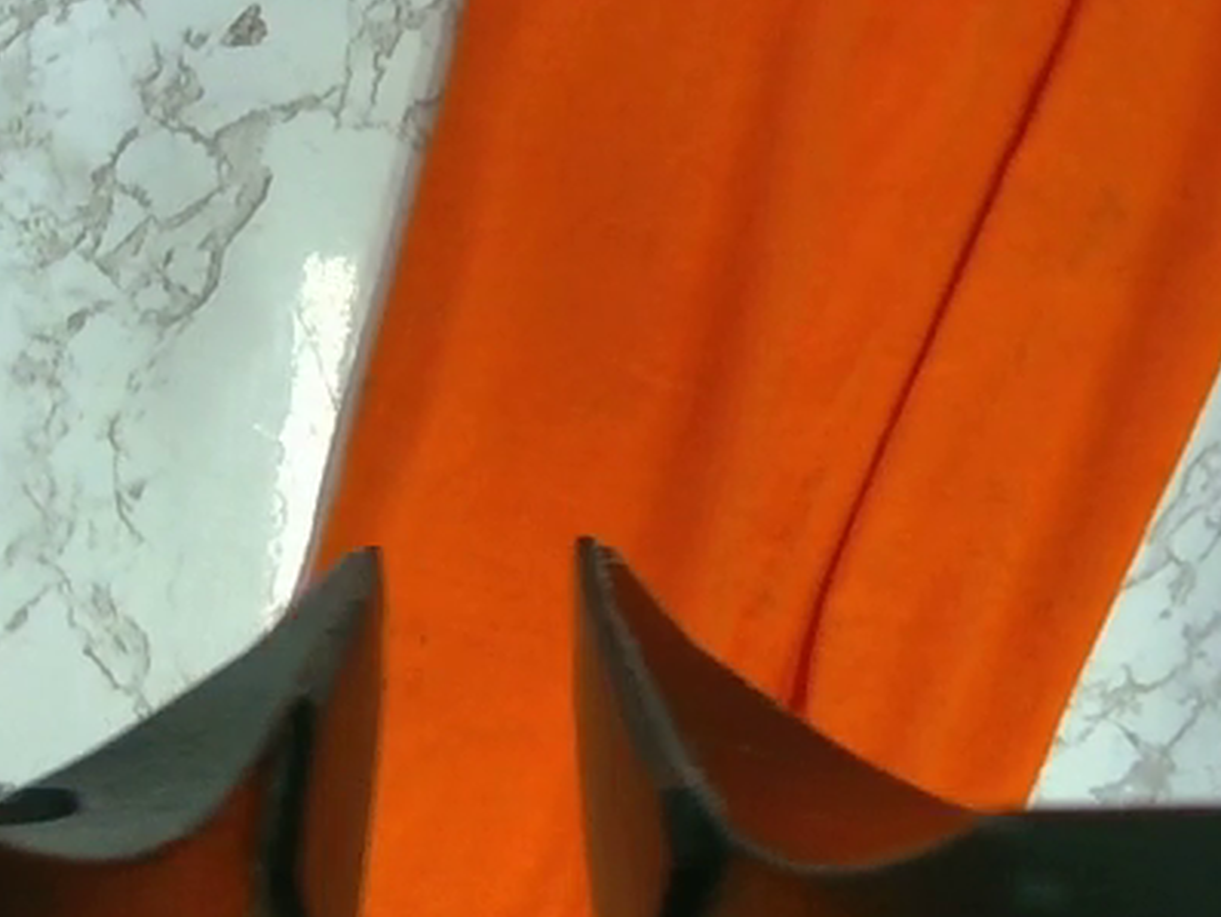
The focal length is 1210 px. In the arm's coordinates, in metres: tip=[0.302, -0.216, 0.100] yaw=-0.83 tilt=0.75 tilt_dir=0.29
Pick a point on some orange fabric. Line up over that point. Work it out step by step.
Orange fabric: at (903, 23)
Spot straight below the gripper: (303, 430)
Gap right in the picture ≈ 0.127 m
Gap up in the picture ≈ 0.078 m
Picture right, in the arm's axes = (cos(yaw), sin(yaw)) = (cos(-0.83), sin(-0.83)) = (0.675, -0.738)
Picture up, in the arm's axes = (-sin(yaw), cos(yaw)) = (0.738, 0.675)
Move = gap right × picture right + gap up × picture up = 0.127 × (0.675, -0.738) + 0.078 × (0.738, 0.675) = (0.143, -0.041) m
Goal = tip + move = (0.302, -0.216) + (0.143, -0.041) = (0.445, -0.257) m
Length of the move = √(0.143² + (-0.041)²) = 0.149 m
Lined up before moving (within 0.02 m)? 0.149 ≥ 0.02, so no
